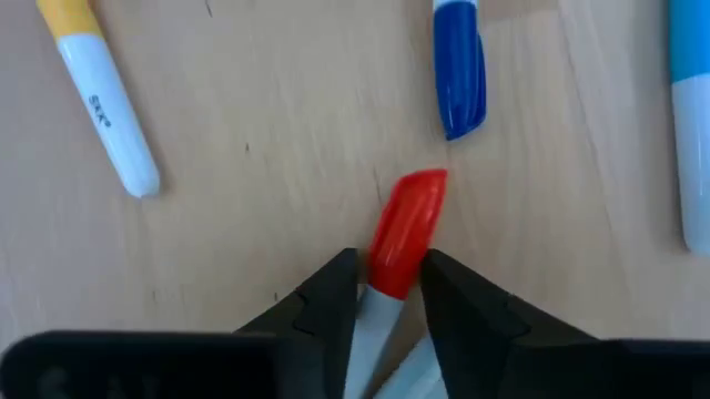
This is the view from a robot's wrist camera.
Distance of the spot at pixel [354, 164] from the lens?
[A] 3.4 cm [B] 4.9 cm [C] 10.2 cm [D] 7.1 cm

[C] 10.2 cm

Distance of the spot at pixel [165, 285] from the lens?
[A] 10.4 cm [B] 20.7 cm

[A] 10.4 cm

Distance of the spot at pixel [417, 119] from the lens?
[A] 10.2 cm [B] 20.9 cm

[A] 10.2 cm

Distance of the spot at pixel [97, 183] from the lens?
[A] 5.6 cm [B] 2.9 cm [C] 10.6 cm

[C] 10.6 cm

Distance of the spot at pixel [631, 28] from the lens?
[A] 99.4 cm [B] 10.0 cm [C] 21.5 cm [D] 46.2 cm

[B] 10.0 cm

